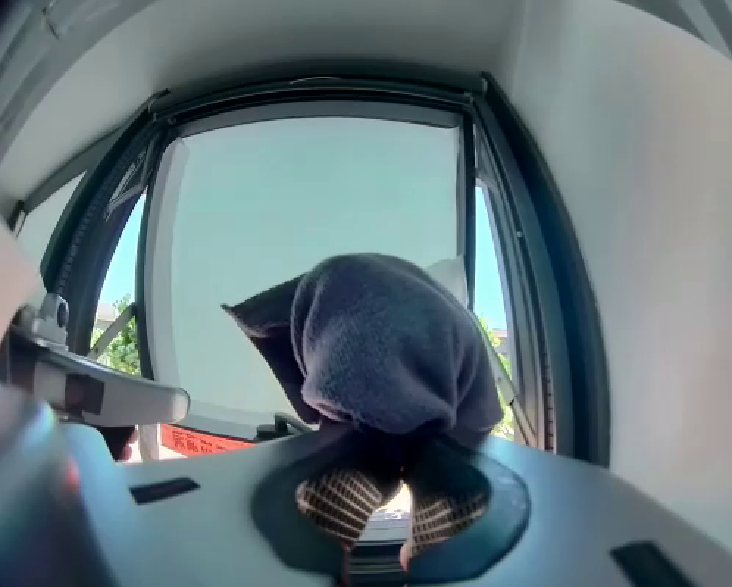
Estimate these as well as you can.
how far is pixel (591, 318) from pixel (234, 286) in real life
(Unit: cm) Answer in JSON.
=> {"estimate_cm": 60.7}
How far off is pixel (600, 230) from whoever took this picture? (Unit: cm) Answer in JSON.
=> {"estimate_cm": 15.0}
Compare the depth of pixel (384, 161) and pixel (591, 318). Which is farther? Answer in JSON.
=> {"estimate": "pixel (384, 161)"}
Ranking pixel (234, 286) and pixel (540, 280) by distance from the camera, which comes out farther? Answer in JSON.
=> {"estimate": "pixel (234, 286)"}
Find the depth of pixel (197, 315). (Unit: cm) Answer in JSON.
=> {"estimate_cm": 46.9}
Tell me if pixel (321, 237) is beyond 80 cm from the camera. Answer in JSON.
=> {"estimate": false}
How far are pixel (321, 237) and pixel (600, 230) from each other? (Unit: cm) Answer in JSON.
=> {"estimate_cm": 46.0}
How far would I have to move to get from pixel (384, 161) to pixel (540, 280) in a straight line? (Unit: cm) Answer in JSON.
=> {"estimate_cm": 42.1}
